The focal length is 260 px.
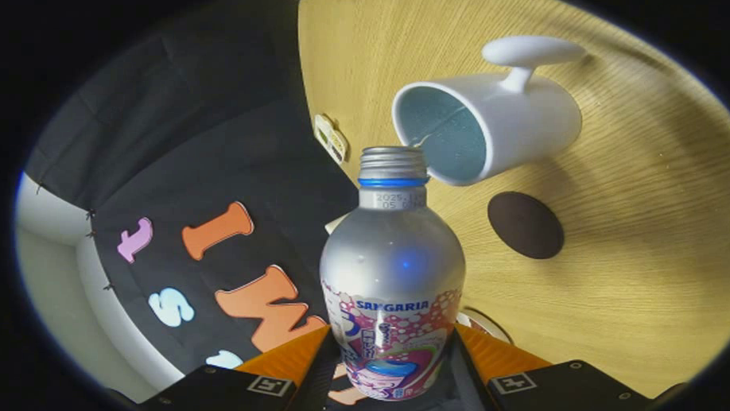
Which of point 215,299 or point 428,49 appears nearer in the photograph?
point 428,49

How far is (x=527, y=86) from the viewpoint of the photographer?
98mm

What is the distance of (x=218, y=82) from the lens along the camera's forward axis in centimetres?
57.1

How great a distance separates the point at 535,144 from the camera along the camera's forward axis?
0.354 ft

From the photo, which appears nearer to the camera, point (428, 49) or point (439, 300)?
point (439, 300)

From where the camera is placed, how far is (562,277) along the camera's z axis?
0.184 meters

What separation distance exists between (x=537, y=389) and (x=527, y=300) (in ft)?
0.850

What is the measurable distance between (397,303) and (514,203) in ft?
0.579

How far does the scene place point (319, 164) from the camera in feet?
2.534

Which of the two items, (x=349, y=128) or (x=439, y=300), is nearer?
(x=439, y=300)

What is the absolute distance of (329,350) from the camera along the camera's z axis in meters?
0.111

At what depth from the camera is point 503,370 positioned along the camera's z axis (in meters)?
0.071

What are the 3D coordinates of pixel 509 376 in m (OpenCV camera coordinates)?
(0.049, 0.066, 0.060)

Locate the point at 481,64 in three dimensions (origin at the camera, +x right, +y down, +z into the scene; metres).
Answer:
(0.084, -0.128, 0.158)

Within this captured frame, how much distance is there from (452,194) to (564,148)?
6.97 inches

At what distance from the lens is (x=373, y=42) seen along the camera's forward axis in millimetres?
244

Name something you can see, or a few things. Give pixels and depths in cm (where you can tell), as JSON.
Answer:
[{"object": "plain light wall", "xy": [56, 275]}, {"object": "black cloth wall", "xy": [211, 140], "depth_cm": 72.1}, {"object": "white ceramic cup", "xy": [497, 128], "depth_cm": 9.6}, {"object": "silver aluminium juice bottle", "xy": [392, 275], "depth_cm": 8.9}, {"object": "round dark-brown coaster", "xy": [526, 225], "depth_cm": 20.6}, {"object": "light wooden table", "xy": [664, 243]}]

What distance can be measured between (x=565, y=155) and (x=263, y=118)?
2.740 feet
